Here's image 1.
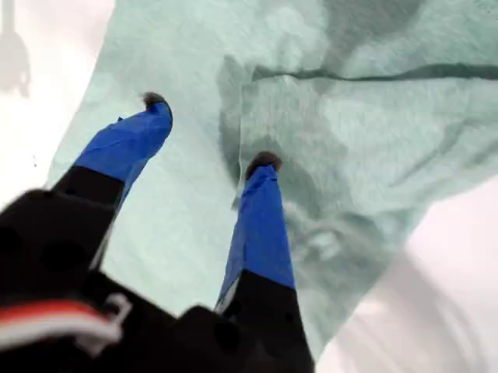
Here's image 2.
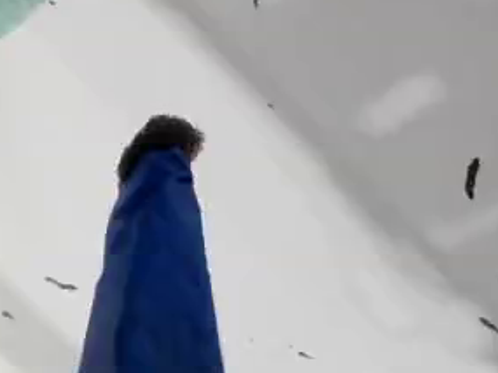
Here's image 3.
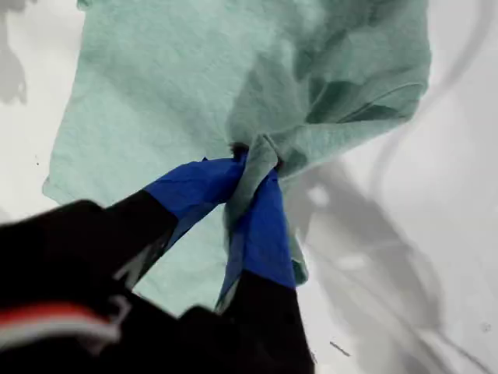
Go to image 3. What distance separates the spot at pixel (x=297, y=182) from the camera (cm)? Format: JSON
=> {"value_cm": 26.4}
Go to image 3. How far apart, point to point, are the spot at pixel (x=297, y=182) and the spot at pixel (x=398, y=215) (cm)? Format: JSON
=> {"value_cm": 6.8}
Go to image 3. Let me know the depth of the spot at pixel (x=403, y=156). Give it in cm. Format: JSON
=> {"value_cm": 22.9}
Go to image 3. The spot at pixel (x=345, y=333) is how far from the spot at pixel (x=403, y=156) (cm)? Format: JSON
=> {"value_cm": 13.7}
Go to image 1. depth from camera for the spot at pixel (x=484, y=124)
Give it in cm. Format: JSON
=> {"value_cm": 16.7}
